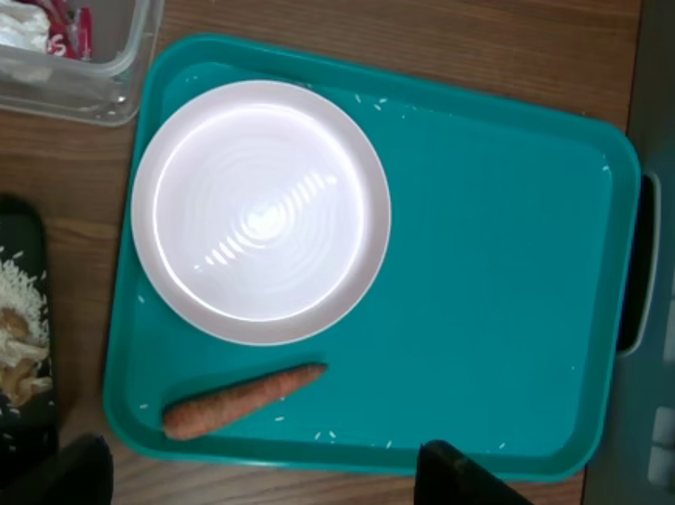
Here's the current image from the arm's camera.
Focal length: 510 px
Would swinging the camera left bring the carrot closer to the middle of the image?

yes

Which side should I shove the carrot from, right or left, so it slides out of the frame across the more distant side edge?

left

